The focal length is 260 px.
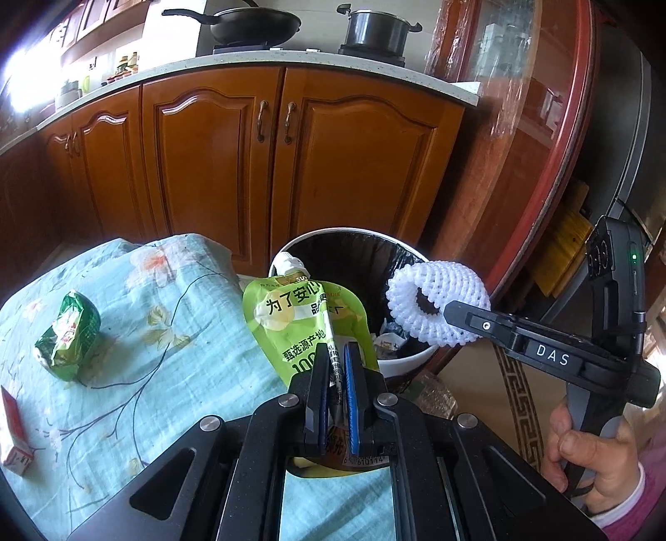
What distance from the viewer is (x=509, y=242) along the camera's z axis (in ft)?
1.326

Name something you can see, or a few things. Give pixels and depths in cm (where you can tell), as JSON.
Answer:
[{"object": "bin", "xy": [410, 358], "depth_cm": 20.5}, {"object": "floral blue cloth", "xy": [167, 354], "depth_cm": 18.7}, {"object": "foam net", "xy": [433, 308]}, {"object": "red-and-white small box", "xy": [15, 433]}, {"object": "red-framed glass door", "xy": [537, 137]}, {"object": "green spouted drink pouch", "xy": [298, 316], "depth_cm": 12.9}]

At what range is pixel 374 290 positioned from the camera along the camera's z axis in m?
0.374

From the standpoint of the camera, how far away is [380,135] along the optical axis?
1.825 ft

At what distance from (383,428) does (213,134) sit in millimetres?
739

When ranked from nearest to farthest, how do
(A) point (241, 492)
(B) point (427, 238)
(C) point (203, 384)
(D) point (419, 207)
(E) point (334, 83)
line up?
(A) point (241, 492) → (C) point (203, 384) → (E) point (334, 83) → (D) point (419, 207) → (B) point (427, 238)

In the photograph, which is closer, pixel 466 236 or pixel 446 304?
pixel 446 304

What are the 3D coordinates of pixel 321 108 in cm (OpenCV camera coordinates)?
(-3.8, -42.6, 51.6)

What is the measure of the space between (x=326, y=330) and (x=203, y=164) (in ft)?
2.338

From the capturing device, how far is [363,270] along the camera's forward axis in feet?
1.215

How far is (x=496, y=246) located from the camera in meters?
0.583

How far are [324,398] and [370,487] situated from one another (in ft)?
0.397

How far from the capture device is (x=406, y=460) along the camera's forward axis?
5.1 centimetres

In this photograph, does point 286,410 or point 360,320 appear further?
point 360,320

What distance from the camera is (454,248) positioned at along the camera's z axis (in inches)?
26.90

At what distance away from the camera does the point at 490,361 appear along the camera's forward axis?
864 millimetres

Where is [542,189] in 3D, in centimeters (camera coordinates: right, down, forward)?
(33.9, -16.1, 30.6)

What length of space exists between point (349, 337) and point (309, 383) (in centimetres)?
4.1
